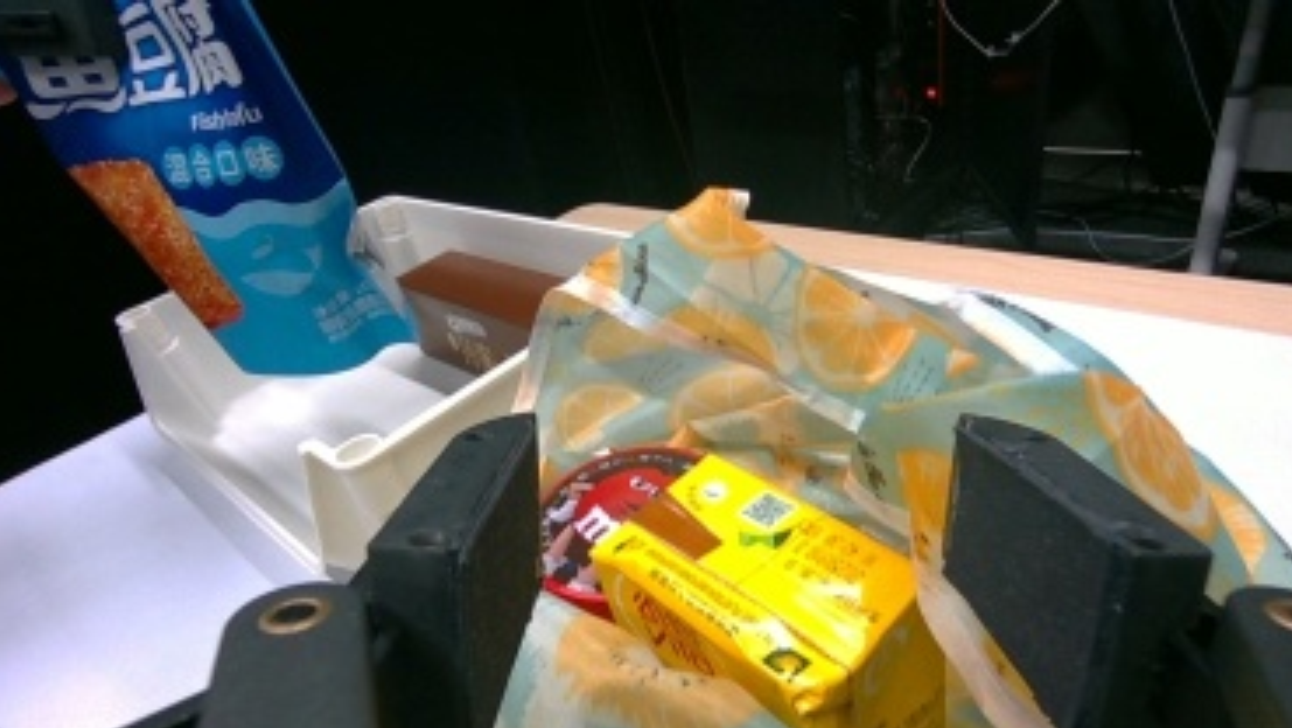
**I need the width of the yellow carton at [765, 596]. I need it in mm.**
38 millimeters.

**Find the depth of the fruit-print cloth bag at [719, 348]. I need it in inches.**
9.3 inches.

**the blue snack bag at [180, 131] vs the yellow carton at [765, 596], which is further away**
The blue snack bag.

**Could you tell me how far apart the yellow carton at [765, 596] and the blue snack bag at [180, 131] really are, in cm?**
31.4 centimeters.

